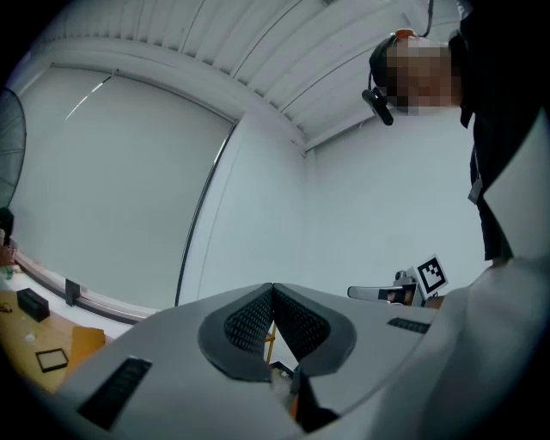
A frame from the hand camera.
Q1. In three-dimensional space, how far apart are the spot at column 259, row 121 and the spot at column 214, row 264?
A1. 1492 mm

Q2. Tell me how far into the scene the spot at column 214, row 264 sits, measured from the camera.
A2. 794 mm

Q3. So how far away from us is the spot at column 369, row 202 in this picture?
A3. 983 mm

Q4. What's the extra depth of the spot at column 300, row 152 beyond the spot at column 340, row 207?
A4. 455 mm

Q5. Of the two, the spot at column 259, row 121 and the spot at column 204, row 289, which is closest to the camera?
A5. the spot at column 204, row 289

Q6. How far is the spot at column 369, row 202 away from the spot at column 340, row 207?
A6. 269 mm

